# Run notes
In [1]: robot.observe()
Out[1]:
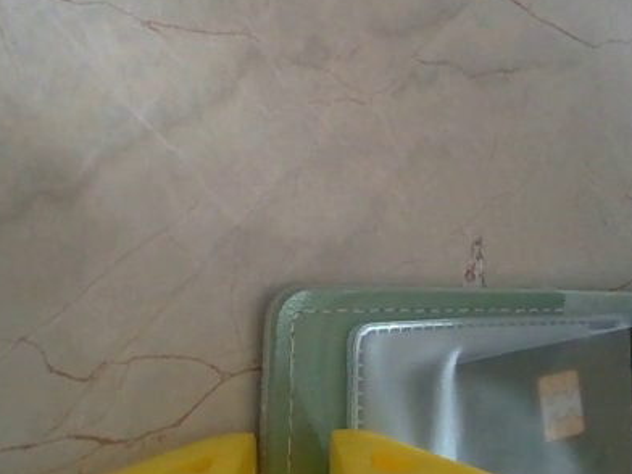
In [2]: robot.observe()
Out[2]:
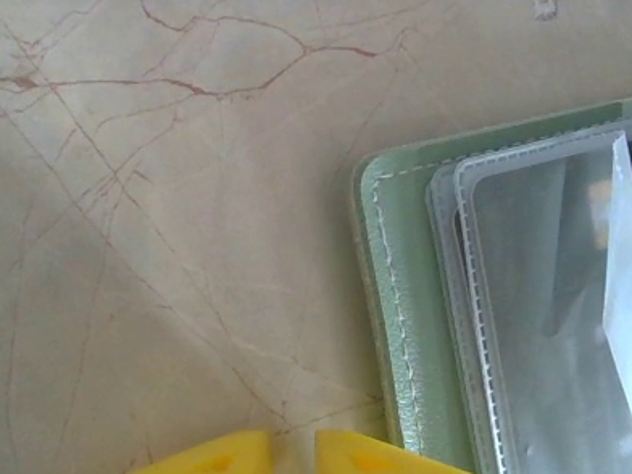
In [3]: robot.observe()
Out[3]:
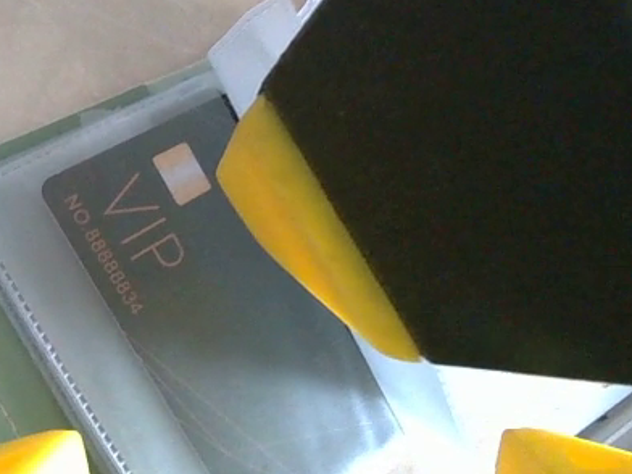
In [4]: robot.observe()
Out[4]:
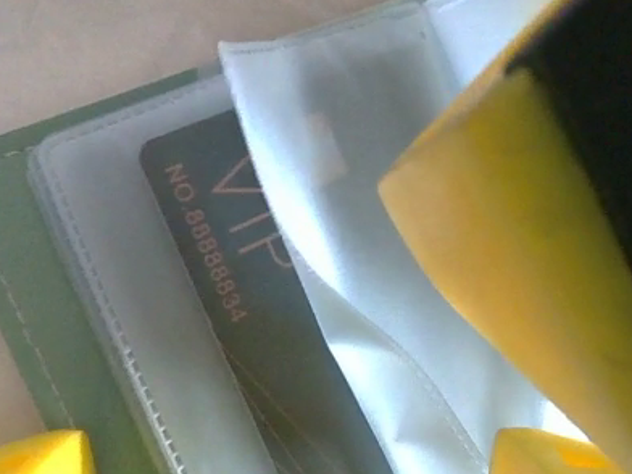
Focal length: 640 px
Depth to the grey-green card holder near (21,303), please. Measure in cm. 9.6 cm
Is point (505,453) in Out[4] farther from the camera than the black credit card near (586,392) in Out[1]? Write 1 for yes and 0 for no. 0
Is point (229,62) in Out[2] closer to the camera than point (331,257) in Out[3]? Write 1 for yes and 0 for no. 0
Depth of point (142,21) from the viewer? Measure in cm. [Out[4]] 10.5 cm
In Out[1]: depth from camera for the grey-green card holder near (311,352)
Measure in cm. 9.6 cm
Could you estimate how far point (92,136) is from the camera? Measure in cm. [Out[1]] 8.2 cm
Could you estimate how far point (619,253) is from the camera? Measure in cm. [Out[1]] 13.3 cm
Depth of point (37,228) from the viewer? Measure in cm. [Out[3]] 11.6 cm
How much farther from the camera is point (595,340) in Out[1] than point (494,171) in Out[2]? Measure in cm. 2.0 cm
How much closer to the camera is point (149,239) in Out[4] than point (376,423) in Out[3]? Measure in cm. 4.7 cm
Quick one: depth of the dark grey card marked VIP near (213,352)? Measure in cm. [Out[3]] 12.8 cm
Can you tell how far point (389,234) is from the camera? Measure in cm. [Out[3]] 6.6 cm
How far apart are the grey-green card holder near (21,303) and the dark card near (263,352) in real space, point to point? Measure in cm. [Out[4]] 3.9 cm
